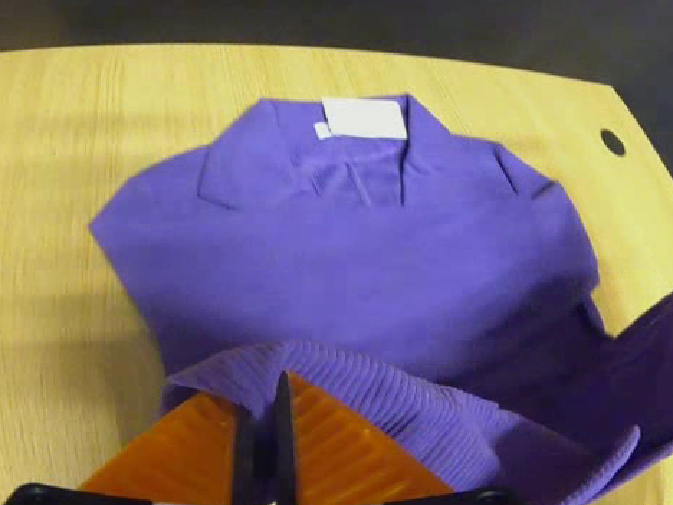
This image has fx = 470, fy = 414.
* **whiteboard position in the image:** can't see any whiteboard
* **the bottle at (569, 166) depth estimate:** can't see any bottle
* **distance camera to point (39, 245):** 30.6 centimeters
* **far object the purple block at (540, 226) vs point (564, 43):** can't see any purple block
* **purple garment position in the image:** (353, 248)
